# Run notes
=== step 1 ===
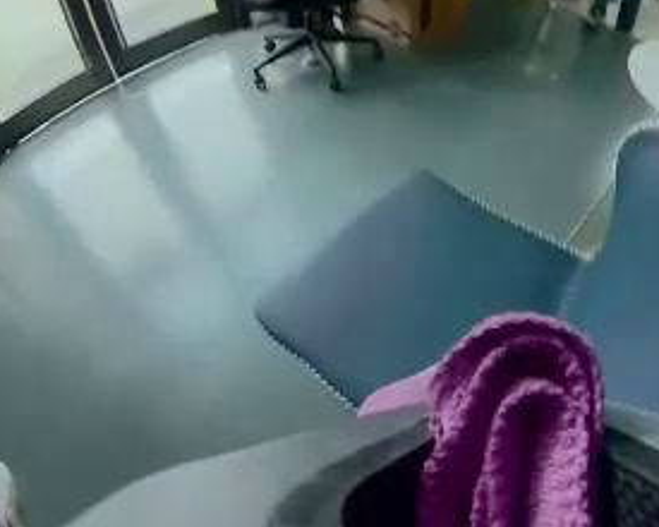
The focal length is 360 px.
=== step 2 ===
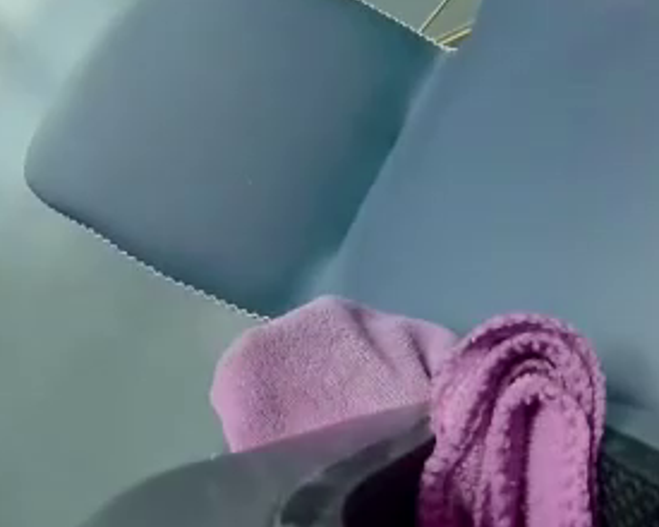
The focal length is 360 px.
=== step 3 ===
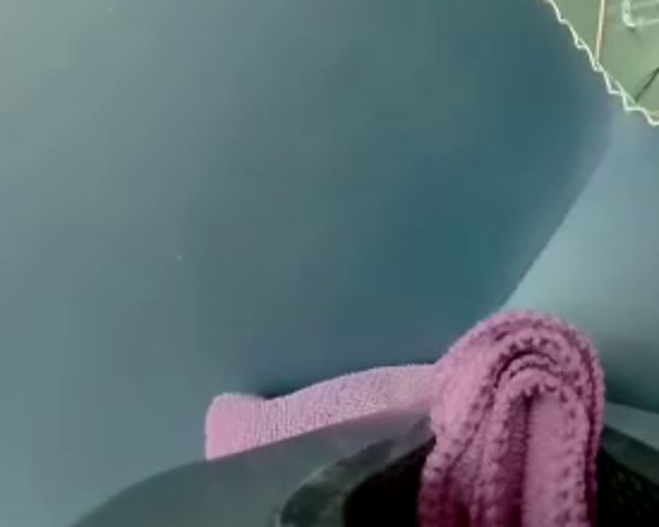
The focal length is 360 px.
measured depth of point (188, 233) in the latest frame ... 10 cm.
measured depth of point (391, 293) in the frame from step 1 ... 52 cm.
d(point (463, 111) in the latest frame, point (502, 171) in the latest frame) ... 2 cm.
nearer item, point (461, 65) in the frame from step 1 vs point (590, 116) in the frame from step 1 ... Point (590, 116) in the frame from step 1.
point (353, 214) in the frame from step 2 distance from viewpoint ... 39 cm.
